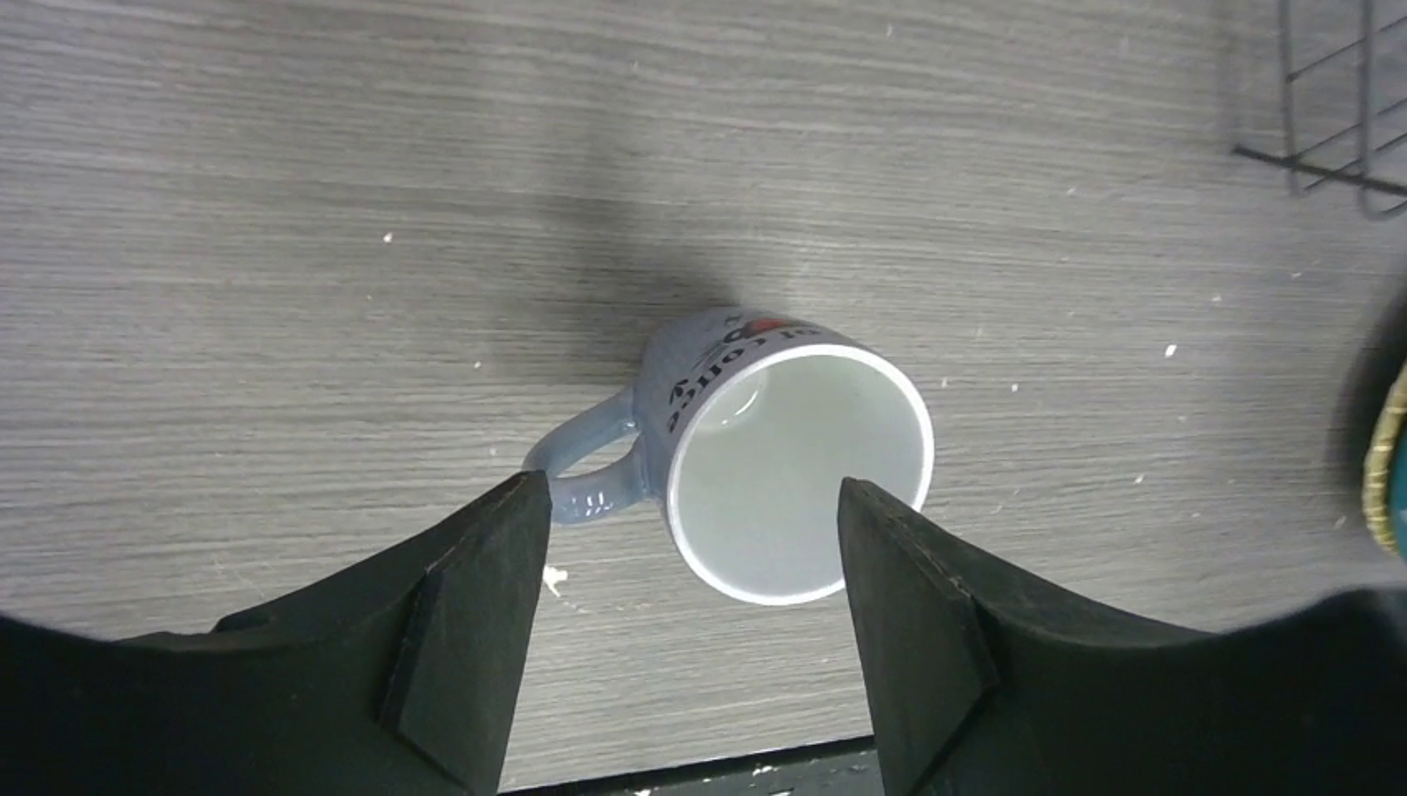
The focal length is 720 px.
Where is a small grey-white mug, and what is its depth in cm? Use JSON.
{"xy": [769, 410], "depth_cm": 23.9}
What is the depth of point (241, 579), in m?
0.23
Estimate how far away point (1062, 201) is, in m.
0.27
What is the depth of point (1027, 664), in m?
0.06
